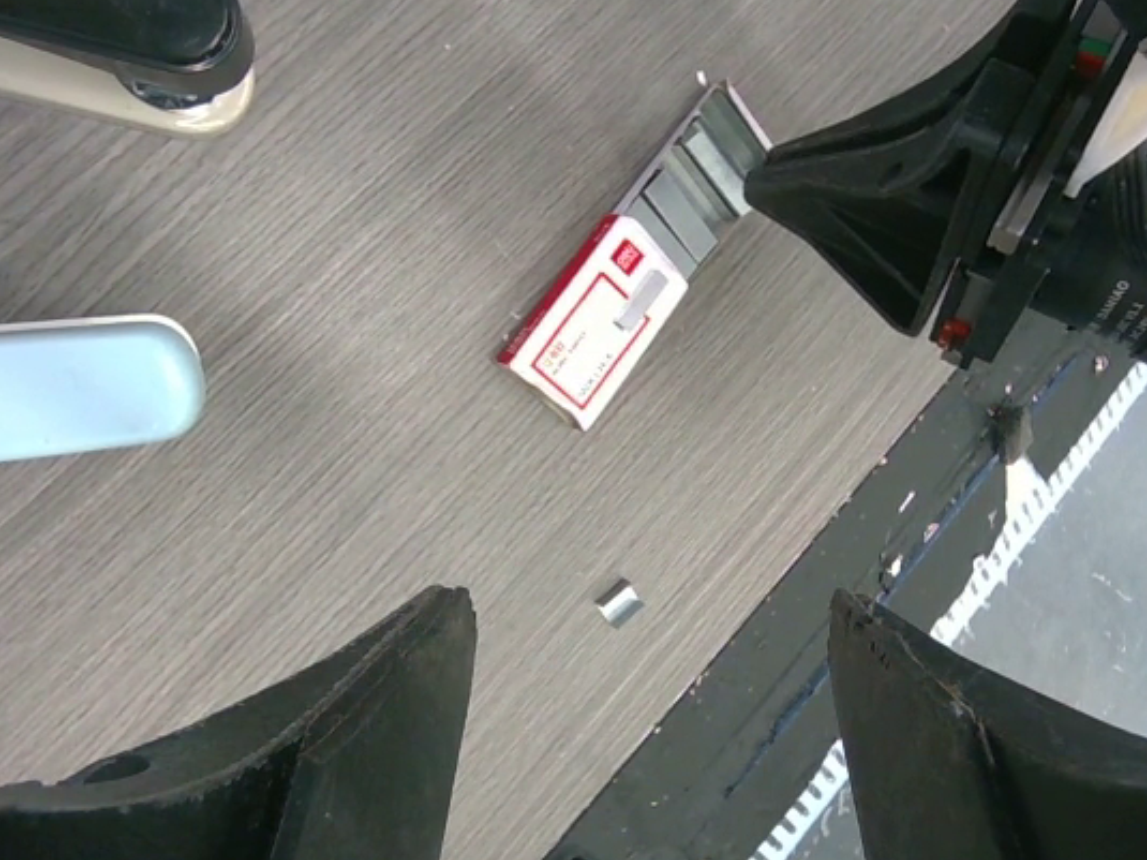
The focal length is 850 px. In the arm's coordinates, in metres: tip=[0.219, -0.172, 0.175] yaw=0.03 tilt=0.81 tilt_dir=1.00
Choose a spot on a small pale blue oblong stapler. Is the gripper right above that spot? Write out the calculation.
Small pale blue oblong stapler: pixel (67, 384)
Going straight down, the gripper lands at: (403, 460)
Offset right in the image ≈ -0.087 m
Offset up in the image ≈ 0.034 m
Image right, in the arm's axes = (cos(yaw), sin(yaw)) = (cos(0.03), sin(0.03)) = (1.000, 0.030)
Image up, in the arm's axes = (-sin(yaw), cos(yaw)) = (-0.030, 1.000)
Move = offset right × image right + offset up × image up = -0.087 × (1.000, 0.030) + 0.034 × (-0.030, 1.000) = (-0.088, 0.031) m
Target = tip + move = (0.219, -0.172) + (-0.088, 0.031) = (0.131, -0.141) m
Length of the move = √((-0.088)² + 0.031²) = 0.093 m
Lined up (within 0.02 m)? 0.093 ≥ 0.02, so no
